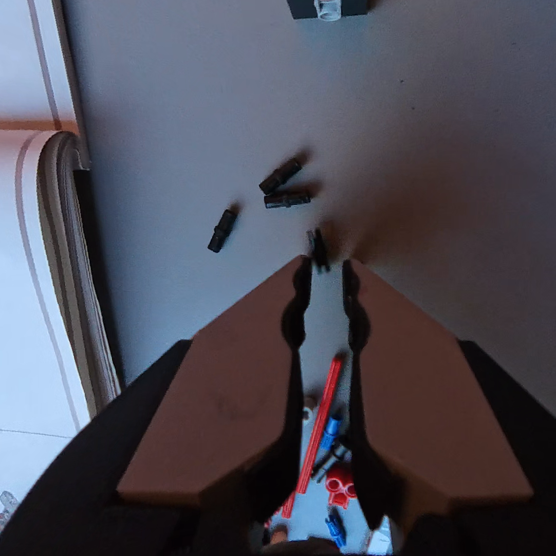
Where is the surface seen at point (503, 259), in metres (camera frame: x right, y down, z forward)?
(0.083, -0.006, 0.141)

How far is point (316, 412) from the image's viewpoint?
6.54 inches

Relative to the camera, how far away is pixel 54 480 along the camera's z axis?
69 mm

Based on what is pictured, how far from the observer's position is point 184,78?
0.152 meters

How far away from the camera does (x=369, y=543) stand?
6.59 inches

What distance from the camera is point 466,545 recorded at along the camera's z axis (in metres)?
0.055

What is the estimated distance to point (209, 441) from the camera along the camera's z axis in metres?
0.073

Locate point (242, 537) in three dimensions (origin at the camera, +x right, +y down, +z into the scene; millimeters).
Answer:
(-5, 37, 57)

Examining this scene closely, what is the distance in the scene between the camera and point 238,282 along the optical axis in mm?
163

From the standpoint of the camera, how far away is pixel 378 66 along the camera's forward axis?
0.138m

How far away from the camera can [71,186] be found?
0.156 metres

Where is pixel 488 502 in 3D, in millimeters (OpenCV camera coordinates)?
(32, 34, 58)
